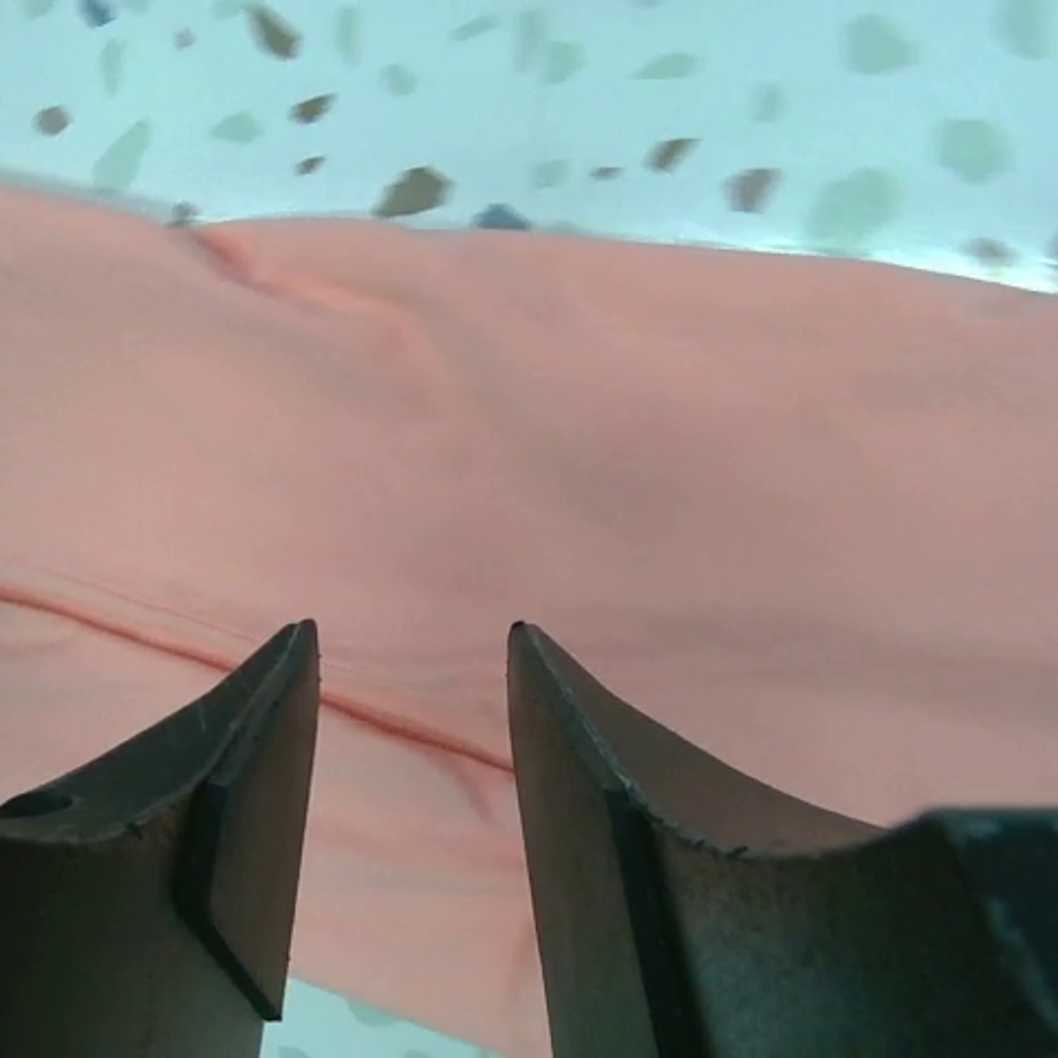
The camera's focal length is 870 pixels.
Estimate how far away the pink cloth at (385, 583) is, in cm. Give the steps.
Actual size ≈ 22.2 cm
Edge pixels: (337, 987), (428, 234)
Size in pixels = √((428 − 337)² + (987 − 234)²) = 758 px
Distance = focal length × actual size ÷ size in pixels = 870 × 22.2 ÷ 758 = 25.5 cm
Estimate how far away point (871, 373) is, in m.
0.194
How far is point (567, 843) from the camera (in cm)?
9.5
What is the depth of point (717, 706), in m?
0.219
